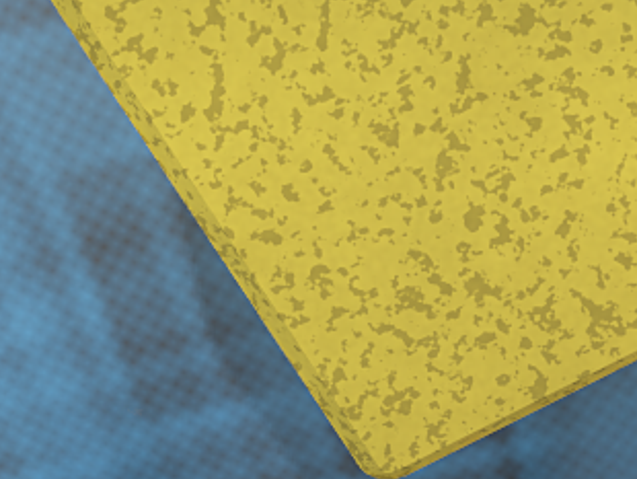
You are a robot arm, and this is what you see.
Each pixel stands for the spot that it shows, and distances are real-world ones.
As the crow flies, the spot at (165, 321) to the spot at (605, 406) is 53 mm.
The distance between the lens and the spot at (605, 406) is 122 mm.
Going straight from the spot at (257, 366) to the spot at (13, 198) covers 34 mm.
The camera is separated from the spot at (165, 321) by 120 mm.
